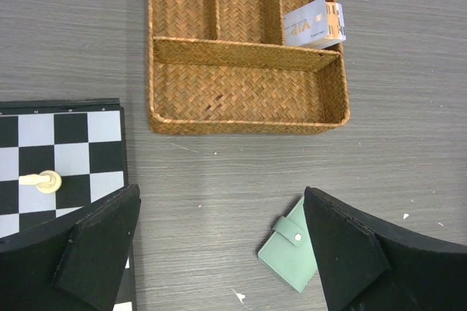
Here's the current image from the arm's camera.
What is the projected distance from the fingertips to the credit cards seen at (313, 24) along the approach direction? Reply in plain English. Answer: Looking down the gripper's axis, the fingertips are behind the credit cards seen at (313, 24) by 11.4 inches.
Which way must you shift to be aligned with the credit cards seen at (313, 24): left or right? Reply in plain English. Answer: Compared with the jaws, the credit cards seen at (313, 24) is off to the right.
